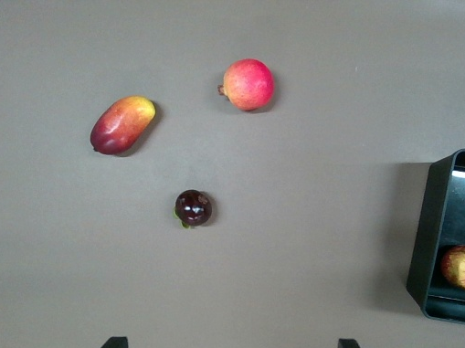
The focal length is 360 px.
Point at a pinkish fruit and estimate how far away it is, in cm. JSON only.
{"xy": [248, 84], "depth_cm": 52.6}
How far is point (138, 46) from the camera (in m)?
0.605
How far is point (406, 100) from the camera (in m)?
0.574
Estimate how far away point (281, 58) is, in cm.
58.6
